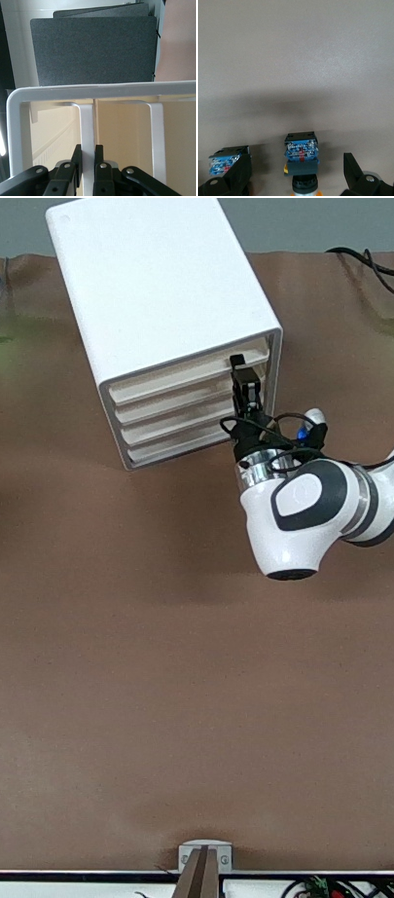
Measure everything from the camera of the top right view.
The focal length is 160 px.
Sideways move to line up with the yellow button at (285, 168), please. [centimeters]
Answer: 1.4 cm left
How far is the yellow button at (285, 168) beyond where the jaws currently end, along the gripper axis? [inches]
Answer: 0.5 in
